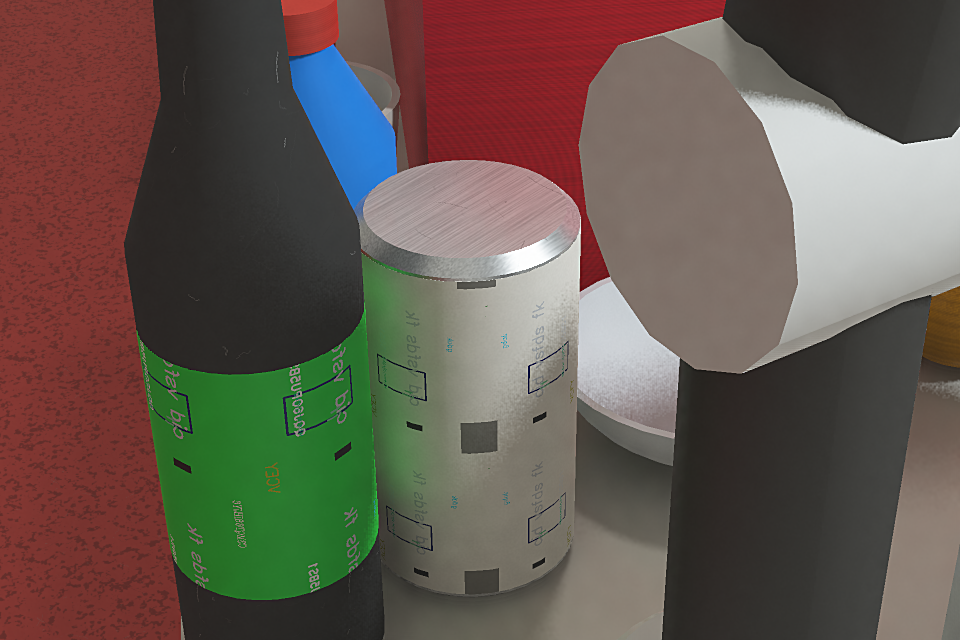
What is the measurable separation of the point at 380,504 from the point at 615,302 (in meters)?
0.15

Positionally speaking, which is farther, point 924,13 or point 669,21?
point 669,21

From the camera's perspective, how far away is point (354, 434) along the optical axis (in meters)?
0.43

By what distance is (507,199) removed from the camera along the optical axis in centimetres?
45.6

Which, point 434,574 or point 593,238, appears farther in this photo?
point 593,238

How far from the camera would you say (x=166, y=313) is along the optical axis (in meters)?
0.39

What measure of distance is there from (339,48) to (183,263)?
493 millimetres

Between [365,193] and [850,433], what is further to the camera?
[365,193]

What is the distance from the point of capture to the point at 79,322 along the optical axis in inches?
71.16

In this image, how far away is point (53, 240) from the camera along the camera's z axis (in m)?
1.97

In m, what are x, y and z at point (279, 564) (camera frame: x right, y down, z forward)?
(-0.054, 0.066, 0.430)

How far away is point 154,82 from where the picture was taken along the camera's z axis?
2.36 m

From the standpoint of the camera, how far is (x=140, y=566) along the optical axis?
1.46 meters

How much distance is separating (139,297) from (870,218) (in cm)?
19.1

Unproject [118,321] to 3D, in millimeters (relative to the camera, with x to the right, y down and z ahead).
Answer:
(-410, 2, 1808)

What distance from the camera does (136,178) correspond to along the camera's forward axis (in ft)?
6.90

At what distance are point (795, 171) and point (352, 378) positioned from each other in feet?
0.55
